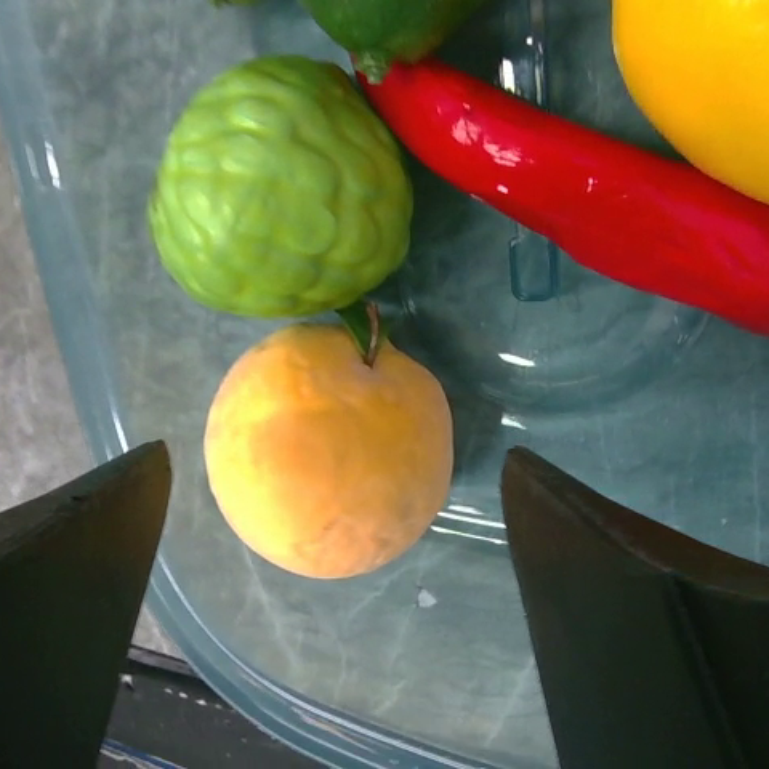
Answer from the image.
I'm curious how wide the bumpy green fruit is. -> 7.0 cm
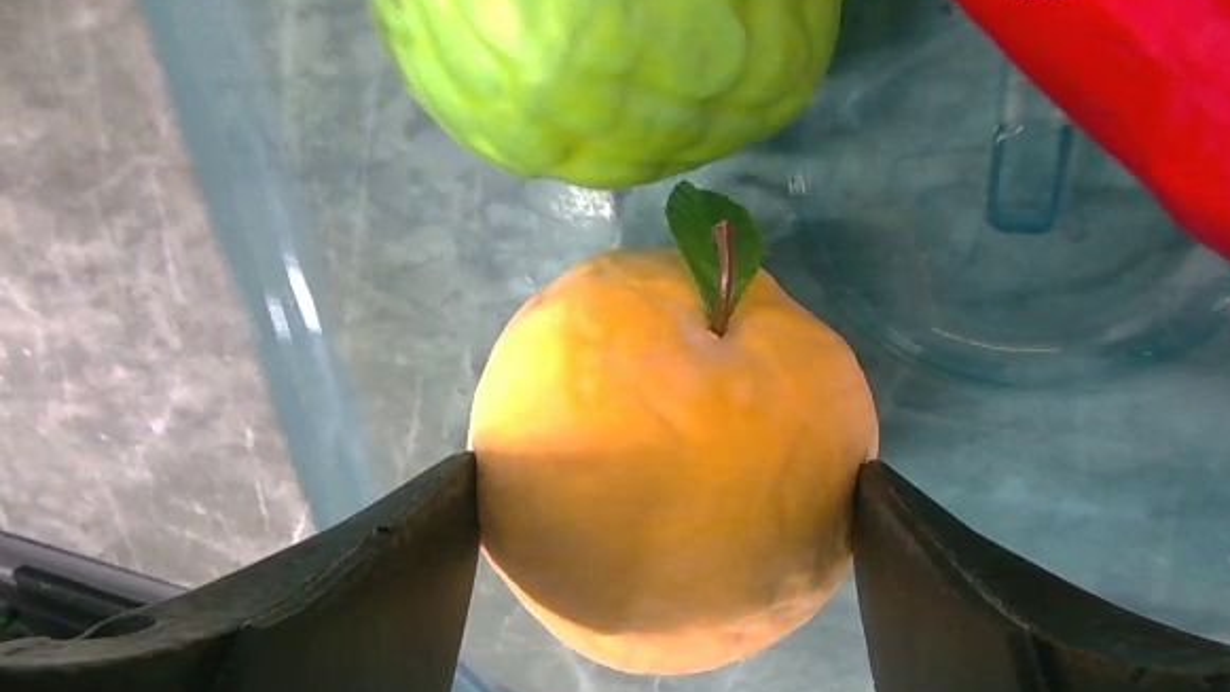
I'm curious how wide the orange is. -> 7.0 cm
